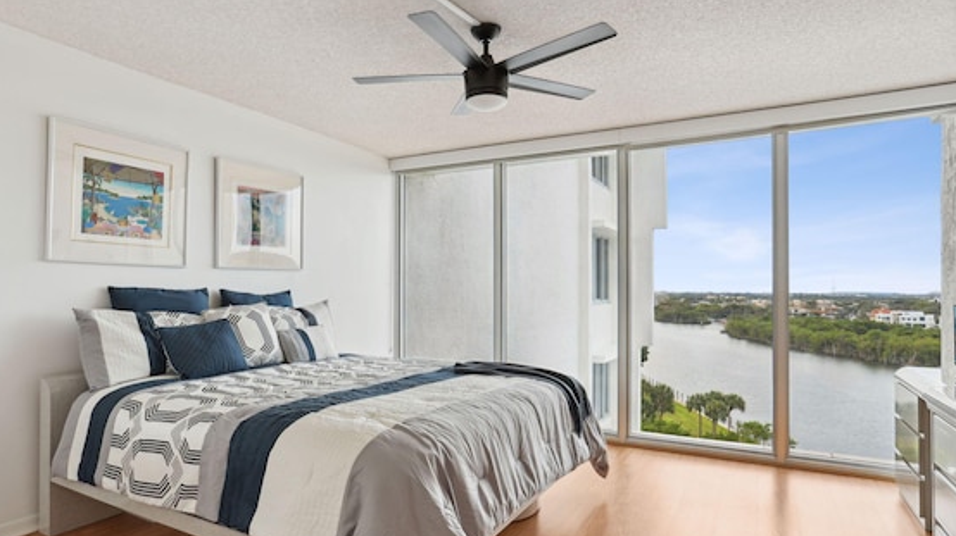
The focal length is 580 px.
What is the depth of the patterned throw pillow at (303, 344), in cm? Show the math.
Edges: (280, 346), (333, 341)
True size ~ 34.3 cm
Apparent size = sqrt((333 - 280)**2 + (346 - 341)**2) = 53 px
Distance = focal length * true size / apparent size = 580 * 34.3 / 53 = 375.4 cm
